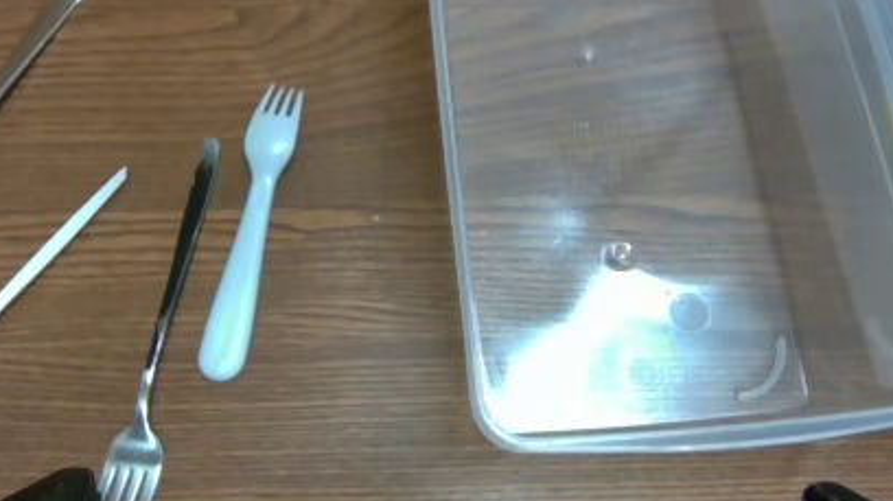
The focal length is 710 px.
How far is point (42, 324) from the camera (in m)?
0.333
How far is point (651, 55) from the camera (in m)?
0.399
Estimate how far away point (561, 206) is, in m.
0.366
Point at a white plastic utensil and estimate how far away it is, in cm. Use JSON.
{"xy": [270, 138], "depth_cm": 36.2}
